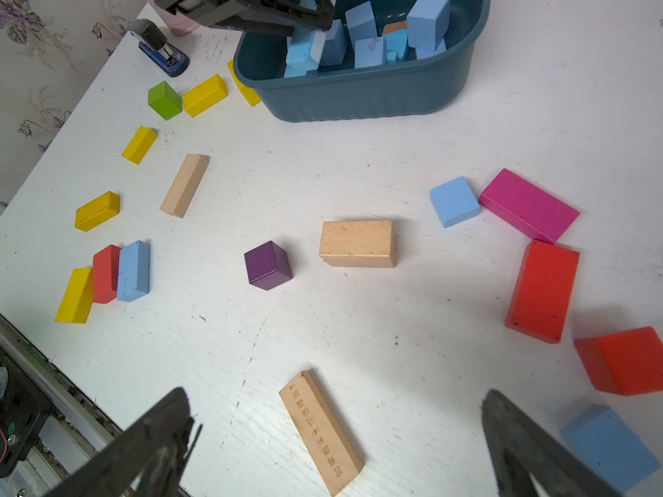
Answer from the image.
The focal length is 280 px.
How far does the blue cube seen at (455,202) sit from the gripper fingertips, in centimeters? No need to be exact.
Roughly 18 cm.
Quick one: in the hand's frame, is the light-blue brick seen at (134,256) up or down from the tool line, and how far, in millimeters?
Go 63 mm down.
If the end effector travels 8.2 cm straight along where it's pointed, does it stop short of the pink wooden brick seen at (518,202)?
Yes
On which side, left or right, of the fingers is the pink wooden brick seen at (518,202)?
Right for the pink wooden brick seen at (518,202).
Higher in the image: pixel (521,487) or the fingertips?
The fingertips are higher in the image.
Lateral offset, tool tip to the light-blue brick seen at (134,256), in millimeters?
233 mm to the left, roughly.
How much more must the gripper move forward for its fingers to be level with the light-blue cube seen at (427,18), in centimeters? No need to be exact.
Close to 26 cm.
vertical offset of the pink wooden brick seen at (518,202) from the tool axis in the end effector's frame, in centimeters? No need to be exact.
Go 2 cm up.
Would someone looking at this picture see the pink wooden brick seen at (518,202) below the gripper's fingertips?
No.
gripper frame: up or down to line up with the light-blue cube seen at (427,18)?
Move the gripper up.
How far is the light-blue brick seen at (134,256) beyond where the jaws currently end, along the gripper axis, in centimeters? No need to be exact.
22 cm along the approach axis.
